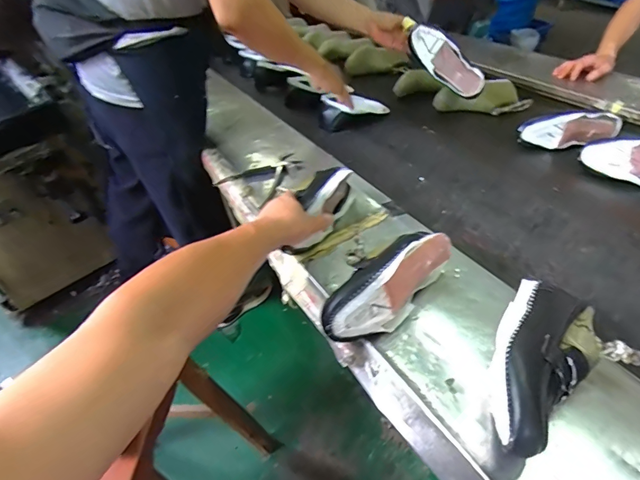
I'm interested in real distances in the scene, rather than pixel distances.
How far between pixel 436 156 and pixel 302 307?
0.555 m

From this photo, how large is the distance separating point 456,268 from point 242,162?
529 millimetres

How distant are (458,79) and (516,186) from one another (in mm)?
321

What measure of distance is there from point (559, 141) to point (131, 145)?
1.001 m

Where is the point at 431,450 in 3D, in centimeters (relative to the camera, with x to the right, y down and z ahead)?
(12.4, 23.3, 43.2)

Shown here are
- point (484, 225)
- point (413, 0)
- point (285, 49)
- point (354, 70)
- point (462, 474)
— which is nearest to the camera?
point (462, 474)

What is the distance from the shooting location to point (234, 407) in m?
0.988

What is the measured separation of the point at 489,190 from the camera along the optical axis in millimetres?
828

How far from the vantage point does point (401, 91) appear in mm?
1202

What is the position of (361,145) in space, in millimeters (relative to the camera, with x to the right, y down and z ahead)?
(107, -237, 1027)

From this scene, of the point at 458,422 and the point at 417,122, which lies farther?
the point at 417,122

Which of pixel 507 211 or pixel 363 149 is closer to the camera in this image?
pixel 507 211

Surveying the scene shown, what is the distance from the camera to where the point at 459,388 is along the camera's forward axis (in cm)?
46.2

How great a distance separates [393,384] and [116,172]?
0.991 metres

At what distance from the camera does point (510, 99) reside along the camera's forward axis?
3.547 ft

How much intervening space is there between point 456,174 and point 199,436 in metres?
0.969

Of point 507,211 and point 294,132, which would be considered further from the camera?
point 294,132

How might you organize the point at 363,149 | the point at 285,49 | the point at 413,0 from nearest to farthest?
1. the point at 285,49
2. the point at 363,149
3. the point at 413,0

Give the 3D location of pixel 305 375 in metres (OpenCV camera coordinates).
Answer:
(-0.045, 0.436, 1.269)

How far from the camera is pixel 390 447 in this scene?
3.545 ft

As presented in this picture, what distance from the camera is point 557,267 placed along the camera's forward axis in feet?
2.130

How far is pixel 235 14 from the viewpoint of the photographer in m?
0.751

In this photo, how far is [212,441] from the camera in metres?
1.100
